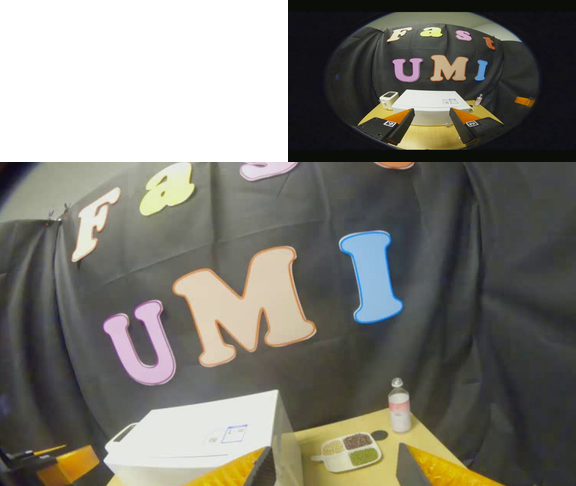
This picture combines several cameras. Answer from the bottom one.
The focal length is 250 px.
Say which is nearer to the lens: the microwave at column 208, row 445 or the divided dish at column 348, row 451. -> The microwave
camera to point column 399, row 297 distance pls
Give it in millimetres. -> About 693 millimetres
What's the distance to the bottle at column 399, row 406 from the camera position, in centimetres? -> About 58.6 centimetres
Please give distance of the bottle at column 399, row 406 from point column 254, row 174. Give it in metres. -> About 0.885 metres
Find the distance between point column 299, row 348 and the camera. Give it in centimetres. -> About 71.7 centimetres
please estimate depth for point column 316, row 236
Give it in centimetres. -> About 65.9 centimetres
